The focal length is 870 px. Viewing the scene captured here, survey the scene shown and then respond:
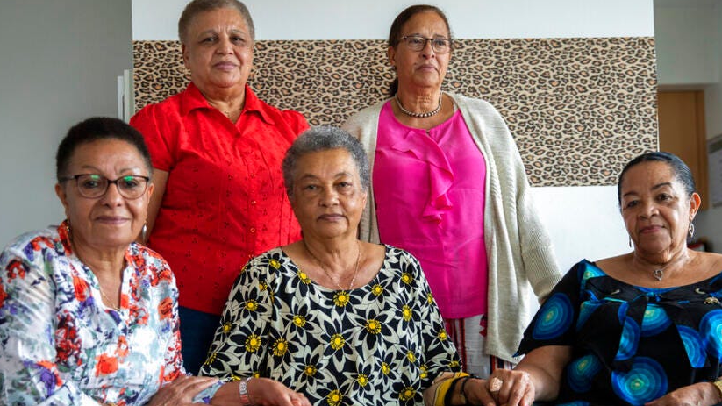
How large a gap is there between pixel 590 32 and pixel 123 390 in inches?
111

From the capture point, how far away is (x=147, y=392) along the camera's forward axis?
82.8 inches

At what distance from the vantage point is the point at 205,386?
6.95ft

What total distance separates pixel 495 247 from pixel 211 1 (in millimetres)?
1228

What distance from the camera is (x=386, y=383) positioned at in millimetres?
2271

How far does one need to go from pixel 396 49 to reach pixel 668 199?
1.05 meters

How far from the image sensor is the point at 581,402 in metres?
2.39

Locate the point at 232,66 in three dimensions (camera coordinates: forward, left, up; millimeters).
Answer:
(2774, 409, 437)

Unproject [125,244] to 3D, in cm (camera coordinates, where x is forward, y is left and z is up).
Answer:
(207, 56, -10)

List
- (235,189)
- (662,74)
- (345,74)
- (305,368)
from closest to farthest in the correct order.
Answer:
(305,368)
(235,189)
(345,74)
(662,74)

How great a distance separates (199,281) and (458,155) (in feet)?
3.18

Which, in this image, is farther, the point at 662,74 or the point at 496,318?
the point at 662,74

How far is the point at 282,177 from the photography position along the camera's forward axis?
2.79m

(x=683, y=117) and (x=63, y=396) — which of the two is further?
(x=683, y=117)

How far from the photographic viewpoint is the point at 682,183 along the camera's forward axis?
257cm

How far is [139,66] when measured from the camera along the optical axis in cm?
371

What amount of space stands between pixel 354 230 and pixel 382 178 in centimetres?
50

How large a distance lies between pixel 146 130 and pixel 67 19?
4801mm

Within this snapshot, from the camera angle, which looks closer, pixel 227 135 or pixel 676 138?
pixel 227 135

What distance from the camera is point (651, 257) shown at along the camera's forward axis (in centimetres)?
256

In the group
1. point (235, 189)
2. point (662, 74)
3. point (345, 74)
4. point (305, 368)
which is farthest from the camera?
point (662, 74)

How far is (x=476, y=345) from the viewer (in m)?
2.90

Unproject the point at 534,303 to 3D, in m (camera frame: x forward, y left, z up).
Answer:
(3.86, -0.78, -0.45)
